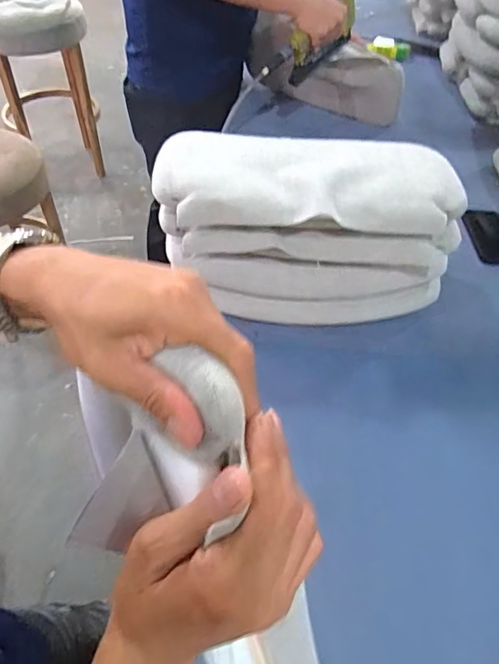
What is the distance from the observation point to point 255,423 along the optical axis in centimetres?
25.3

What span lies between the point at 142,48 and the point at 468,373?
100.1 cm

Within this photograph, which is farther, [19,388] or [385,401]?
[19,388]

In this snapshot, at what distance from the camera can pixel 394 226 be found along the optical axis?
0.68 metres

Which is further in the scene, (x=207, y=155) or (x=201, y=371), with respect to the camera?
(x=207, y=155)

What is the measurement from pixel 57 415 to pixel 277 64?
3.960 ft

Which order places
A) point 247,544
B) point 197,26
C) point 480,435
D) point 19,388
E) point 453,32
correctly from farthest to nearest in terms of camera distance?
point 19,388 > point 453,32 > point 197,26 > point 480,435 > point 247,544

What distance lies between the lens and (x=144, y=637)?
0.23m

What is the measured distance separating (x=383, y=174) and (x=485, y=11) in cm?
87.1

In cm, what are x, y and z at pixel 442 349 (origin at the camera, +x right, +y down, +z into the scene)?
(30.9, 2.9, 79.5)

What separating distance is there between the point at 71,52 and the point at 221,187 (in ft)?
6.04

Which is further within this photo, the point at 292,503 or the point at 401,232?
the point at 401,232

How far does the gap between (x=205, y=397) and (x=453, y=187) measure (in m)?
0.59

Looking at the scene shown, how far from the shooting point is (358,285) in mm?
752

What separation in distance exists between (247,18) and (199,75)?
0.728 ft

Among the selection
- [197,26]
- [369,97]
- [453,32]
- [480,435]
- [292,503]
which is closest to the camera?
[292,503]

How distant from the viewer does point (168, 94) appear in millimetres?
1263

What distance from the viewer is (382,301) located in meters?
0.78

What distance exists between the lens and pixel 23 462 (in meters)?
1.50

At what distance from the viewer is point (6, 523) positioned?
136.3cm

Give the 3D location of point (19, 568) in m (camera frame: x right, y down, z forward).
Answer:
(-0.606, 0.624, 1.273)

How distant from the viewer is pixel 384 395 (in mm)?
787

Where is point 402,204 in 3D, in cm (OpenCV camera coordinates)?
(20.6, -17.2, 67.0)
